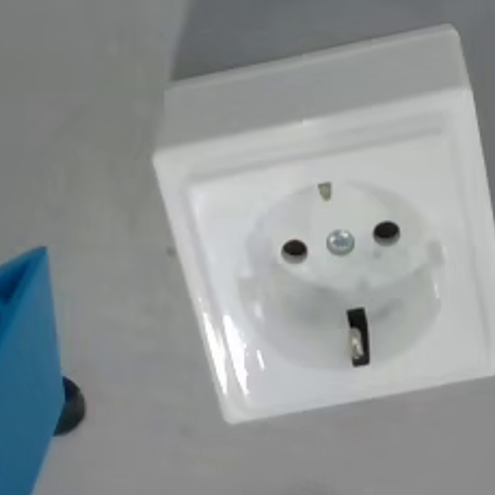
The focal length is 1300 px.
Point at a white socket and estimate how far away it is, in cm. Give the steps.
Pixel: (325, 186)
Edges: (299, 60), (367, 399)
Size in pixels = sqrt((367 - 299)^2 + (399 - 60)^2) = 346 px
Physical size: about 7.3 cm
Depth = focal length * physical size / size in pixels = 1300 * 7.3 / 346 = 27.4 cm
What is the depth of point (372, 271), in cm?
26.4
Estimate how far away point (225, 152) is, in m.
0.244
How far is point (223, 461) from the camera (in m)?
0.327
